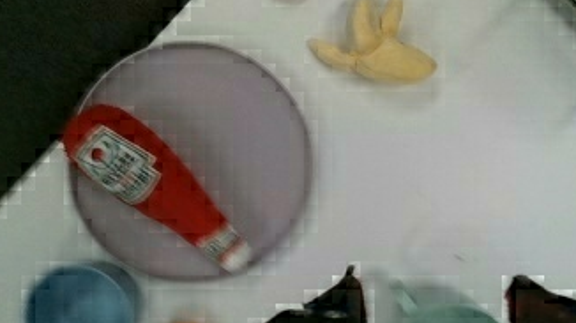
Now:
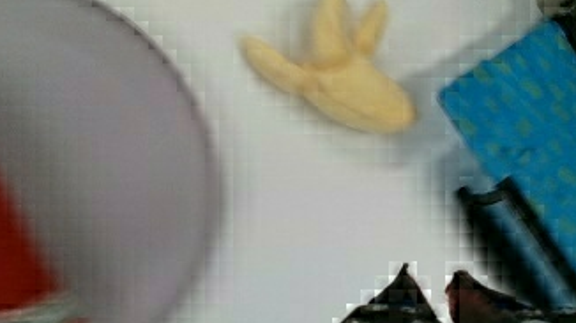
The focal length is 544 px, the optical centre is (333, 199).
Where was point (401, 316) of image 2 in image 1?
on the gripper
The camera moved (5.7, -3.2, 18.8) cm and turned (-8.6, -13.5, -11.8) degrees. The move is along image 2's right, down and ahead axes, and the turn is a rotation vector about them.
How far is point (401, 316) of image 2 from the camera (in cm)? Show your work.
In image 1: it moves with the camera, so can't triangulate
Depth ≈ 13.0 cm
